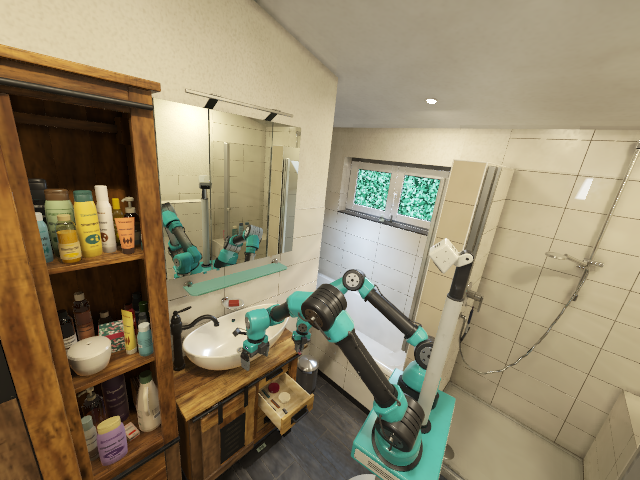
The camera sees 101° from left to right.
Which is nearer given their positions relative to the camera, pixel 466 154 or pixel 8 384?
pixel 8 384

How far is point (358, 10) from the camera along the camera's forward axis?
1.111m

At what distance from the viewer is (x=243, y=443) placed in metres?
1.451

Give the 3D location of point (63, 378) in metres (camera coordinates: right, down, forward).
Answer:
(-0.801, 0.432, 0.830)

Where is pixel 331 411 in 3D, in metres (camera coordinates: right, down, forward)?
(0.086, 1.289, 1.999)

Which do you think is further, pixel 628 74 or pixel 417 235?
pixel 417 235

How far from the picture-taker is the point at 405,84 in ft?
5.195

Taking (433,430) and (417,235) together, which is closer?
(433,430)

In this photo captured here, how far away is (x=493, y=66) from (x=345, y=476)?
2.346 meters

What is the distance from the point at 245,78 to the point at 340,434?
7.396 feet

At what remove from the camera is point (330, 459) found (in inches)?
66.16

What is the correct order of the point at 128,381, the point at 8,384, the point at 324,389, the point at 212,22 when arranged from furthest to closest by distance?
the point at 324,389 > the point at 128,381 > the point at 212,22 > the point at 8,384

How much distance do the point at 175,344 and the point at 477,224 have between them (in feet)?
5.282

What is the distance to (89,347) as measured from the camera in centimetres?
91.1

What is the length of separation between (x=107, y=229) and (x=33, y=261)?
194mm

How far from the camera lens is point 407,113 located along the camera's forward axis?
197.2 cm

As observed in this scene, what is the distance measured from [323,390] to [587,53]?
2470 mm

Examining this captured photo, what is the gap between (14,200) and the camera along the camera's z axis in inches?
25.78

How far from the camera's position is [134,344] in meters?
1.032

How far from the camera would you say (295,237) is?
1.836 meters

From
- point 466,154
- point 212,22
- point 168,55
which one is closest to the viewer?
point 168,55

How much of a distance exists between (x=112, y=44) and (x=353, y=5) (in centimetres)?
91.9

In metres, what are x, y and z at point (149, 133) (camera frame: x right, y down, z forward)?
(-0.524, -0.327, 0.817)
